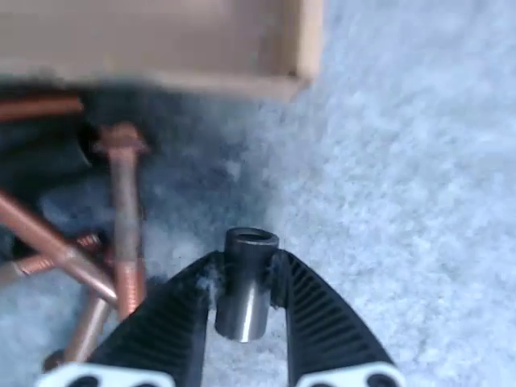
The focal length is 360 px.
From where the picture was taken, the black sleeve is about 0.11 m away.
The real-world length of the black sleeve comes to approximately 0.04 m.
